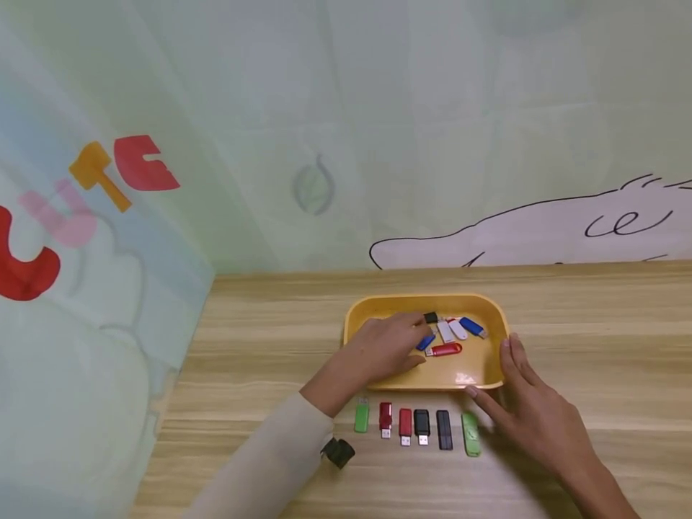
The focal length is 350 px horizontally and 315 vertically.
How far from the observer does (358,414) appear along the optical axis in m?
0.52

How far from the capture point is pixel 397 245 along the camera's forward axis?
2.072 ft

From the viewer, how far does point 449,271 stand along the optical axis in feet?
2.19

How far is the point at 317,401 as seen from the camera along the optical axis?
15.83 inches

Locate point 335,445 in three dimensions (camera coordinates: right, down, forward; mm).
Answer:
(-12, 242, 412)

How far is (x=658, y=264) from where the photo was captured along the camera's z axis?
24.78 inches

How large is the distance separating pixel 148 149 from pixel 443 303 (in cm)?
51.4

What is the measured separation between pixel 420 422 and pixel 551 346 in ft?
0.81

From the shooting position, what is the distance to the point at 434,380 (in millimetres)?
710

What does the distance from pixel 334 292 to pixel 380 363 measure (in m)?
0.24

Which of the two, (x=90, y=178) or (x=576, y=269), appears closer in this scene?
(x=90, y=178)

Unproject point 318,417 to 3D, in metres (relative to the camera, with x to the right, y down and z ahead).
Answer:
(-0.030, 0.194, 0.390)

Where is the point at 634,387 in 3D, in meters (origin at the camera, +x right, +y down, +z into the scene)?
(0.411, 0.203, 0.501)

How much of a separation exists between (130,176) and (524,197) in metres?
0.56

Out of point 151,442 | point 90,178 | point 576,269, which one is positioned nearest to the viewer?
point 90,178

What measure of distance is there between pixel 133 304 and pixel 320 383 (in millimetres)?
301

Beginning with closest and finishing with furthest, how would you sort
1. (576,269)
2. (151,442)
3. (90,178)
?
(90,178)
(151,442)
(576,269)

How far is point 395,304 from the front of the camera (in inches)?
23.57

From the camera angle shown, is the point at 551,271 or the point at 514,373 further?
the point at 551,271

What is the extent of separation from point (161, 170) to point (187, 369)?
0.36 m

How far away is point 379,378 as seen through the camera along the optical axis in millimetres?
438

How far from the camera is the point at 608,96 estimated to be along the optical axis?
1.284ft
